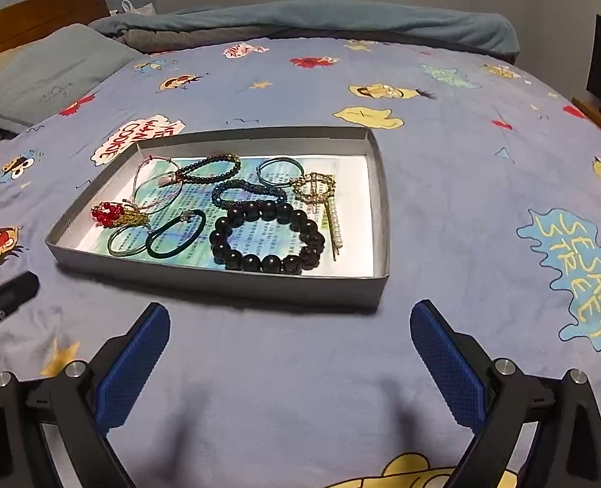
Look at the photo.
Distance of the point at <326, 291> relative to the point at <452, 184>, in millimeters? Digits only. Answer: 188
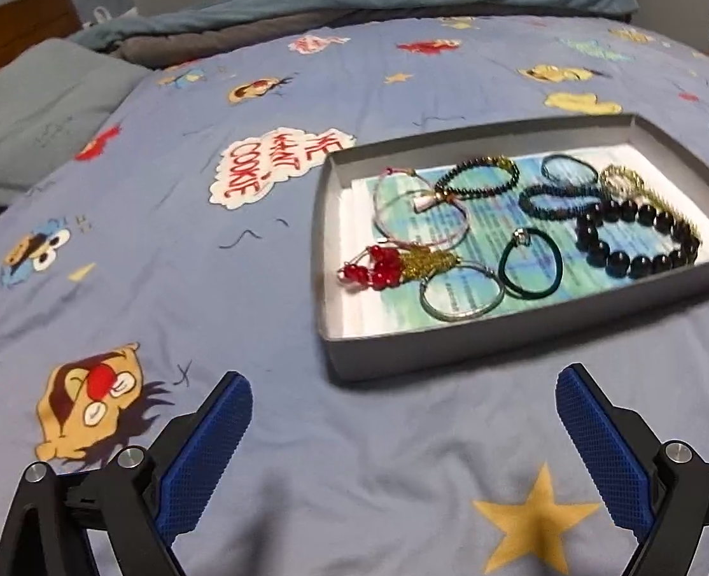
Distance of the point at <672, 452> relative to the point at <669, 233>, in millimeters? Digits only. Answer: 230
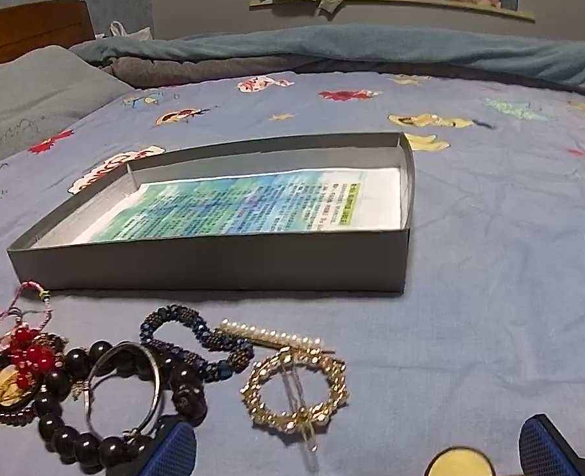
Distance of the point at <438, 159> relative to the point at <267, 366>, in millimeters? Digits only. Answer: 306
